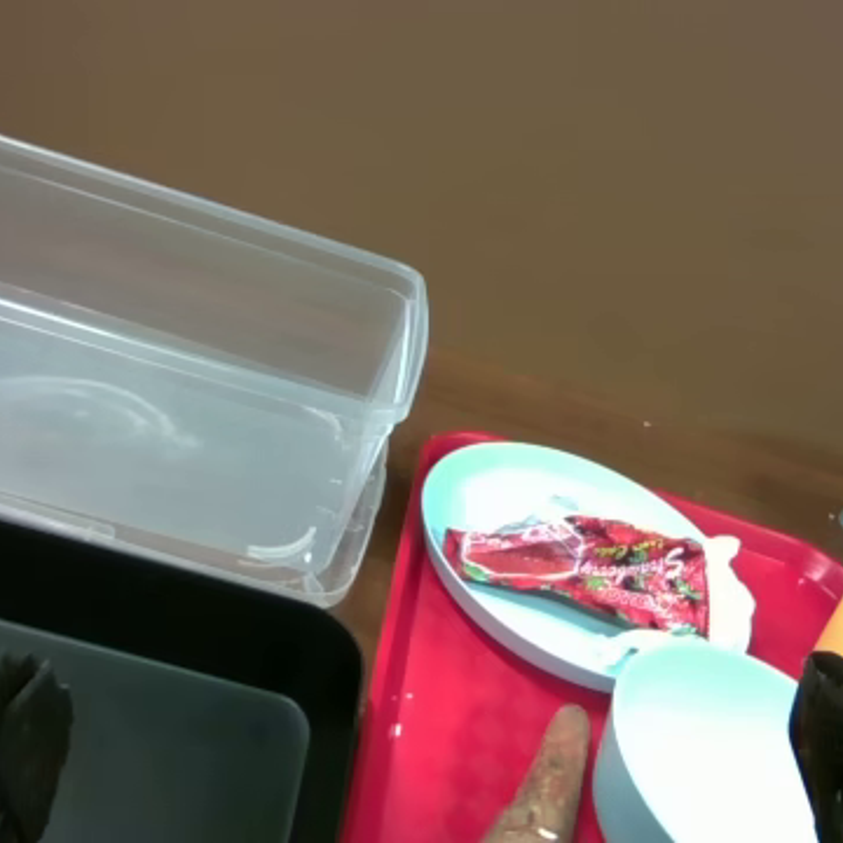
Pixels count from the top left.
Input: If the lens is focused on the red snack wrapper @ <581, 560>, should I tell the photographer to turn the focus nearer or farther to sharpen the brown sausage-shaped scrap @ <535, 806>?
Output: Nearer.
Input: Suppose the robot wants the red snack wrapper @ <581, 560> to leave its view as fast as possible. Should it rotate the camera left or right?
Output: Left.
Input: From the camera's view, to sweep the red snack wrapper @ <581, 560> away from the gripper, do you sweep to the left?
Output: No.
